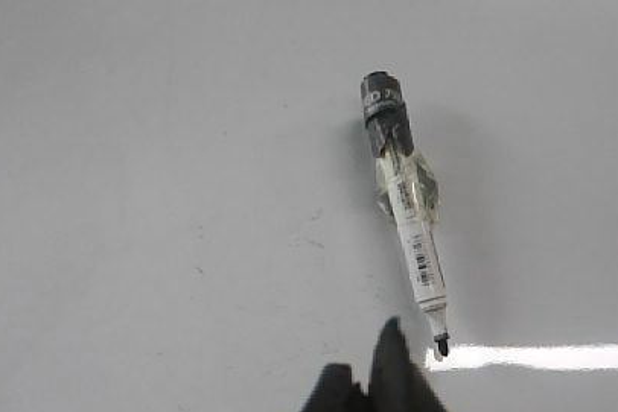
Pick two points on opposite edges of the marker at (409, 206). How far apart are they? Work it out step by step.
Actual span: about 12.3 cm
Endpoints: (387, 73), (431, 331)
Span in pixels = sqrt((431 - 387)^2 + (331 - 73)^2) = 262 px
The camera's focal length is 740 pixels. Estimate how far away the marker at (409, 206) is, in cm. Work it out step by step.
Distance from the camera = focal length * actual span / span in pixels = 740 * 12.3 / 262 = 34.7 cm
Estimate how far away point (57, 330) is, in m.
0.355
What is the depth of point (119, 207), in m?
0.368
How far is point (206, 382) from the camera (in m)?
0.350
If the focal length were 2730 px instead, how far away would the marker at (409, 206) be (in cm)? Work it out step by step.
Distance from the camera = focal length * actual span / span in pixels = 2730 * 12.3 / 262 = 128.2 cm
